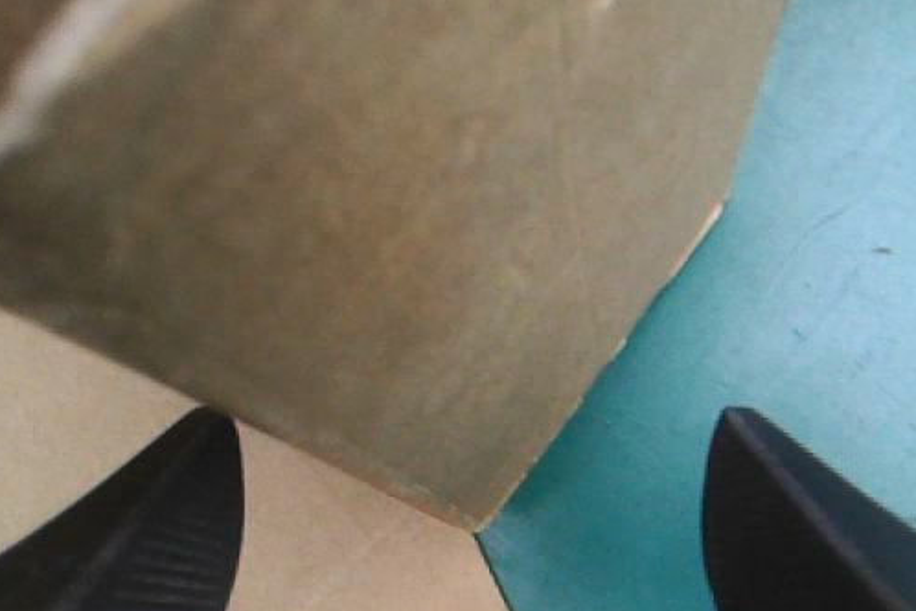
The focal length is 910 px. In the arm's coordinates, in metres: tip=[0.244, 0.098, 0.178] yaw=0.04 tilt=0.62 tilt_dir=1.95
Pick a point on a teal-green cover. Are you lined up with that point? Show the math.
Teal-green cover: at (900, 203)
Going straight down, the gripper lands at: (561, 458)
Offset right in the picture ≈ 0.079 m
Offset up in the picture ≈ 0.060 m
Picture right, in the arm's axes = (cos(yaw), sin(yaw)) = (cos(0.04), sin(0.04)) = (0.999, 0.040)
Picture up, in the arm's axes = (-sin(yaw), cos(yaw)) = (-0.040, 0.999)
Move = offset right × picture right + offset up × picture up = 0.079 × (0.999, 0.040) + 0.060 × (-0.040, 0.999) = (0.077, 0.063) m
Goal = tip + move = (0.244, 0.098) + (0.077, 0.063) = (0.321, 0.161) m
Length of the move = √(0.077² + 0.063²) = 0.099 m
Lined up (within 0.02 m)? 0.099 ≥ 0.02, so no
